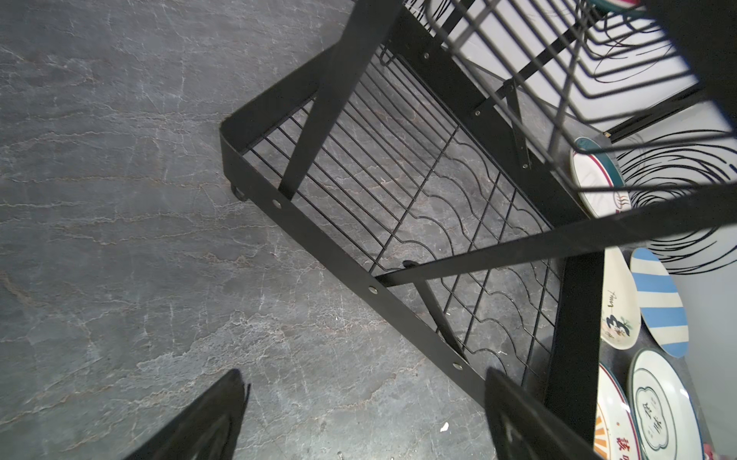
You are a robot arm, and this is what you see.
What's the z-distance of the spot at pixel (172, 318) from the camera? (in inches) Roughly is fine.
7 in from the camera.
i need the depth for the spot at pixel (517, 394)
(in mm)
About 76 mm from the camera.
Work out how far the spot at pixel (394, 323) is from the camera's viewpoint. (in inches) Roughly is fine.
Its depth is about 9 in.
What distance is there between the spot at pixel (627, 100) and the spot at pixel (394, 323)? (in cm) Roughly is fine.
Somewhere around 80 cm.
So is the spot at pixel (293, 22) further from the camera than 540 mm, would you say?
No.
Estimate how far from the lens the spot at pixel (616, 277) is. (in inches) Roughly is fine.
18 in.
